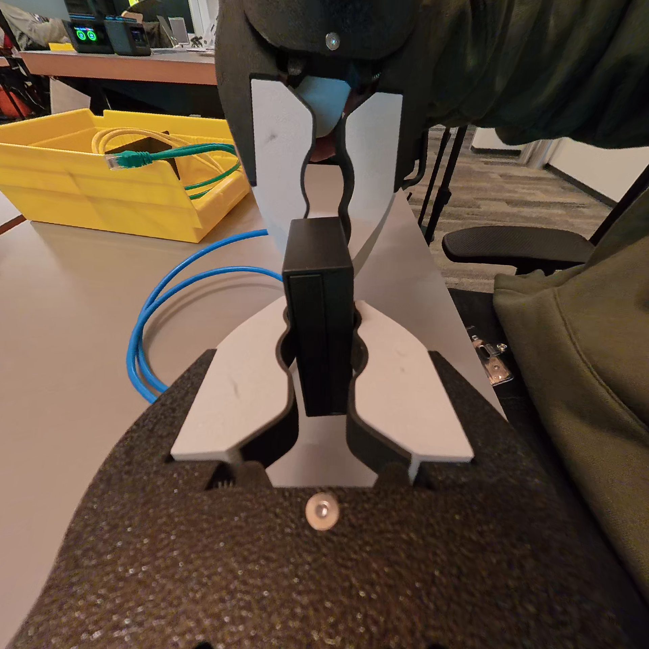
From the camera, how far is the spot at (562, 25)? Along the camera's viewing axis, the spot at (562, 25) is 18.6 cm out.
From the camera, how far is the spot at (438, 102)? Along the camera's viewing axis, the spot at (438, 102) is 21.2 cm out.
From the camera, how far is the spot at (541, 81)? Along the camera's viewing axis, the spot at (541, 81) is 21.0 cm out.
From the camera, how far is the spot at (574, 530)? Along the camera's viewing axis, the spot at (574, 530) is 18.1 cm out.
From the camera, how far is the spot at (392, 379)? Along the camera's viewing axis, the spot at (392, 379) is 8.2 cm out.
From the camera, how far is the spot at (386, 248)? Along the camera's viewing axis, the spot at (386, 248) is 37.6 cm out.
Where along the depth axis is the spot at (104, 200), counting from the camera? The estimated depth of the spot at (104, 200) from the camera is 33.8 cm.
What is the Euclidean distance between the spot at (438, 102) and the spot at (541, 81)? The direct distance between the spot at (438, 102) and the spot at (541, 81) works out to 8.0 cm.
